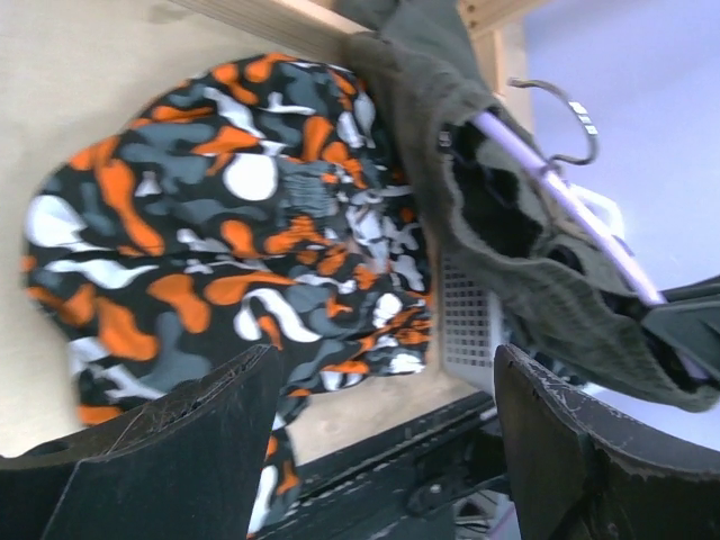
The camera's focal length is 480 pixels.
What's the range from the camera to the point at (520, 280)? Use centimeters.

Its depth is about 33.5 centimeters.

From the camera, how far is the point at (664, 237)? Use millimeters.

The camera is 657 millimeters from the point at (664, 237).

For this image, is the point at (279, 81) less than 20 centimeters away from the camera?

no

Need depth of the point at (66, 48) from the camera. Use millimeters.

I'd estimate 338 millimeters.

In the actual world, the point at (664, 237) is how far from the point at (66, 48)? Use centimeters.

The distance is about 71.6 centimeters.

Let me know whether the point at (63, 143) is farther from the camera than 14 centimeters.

yes

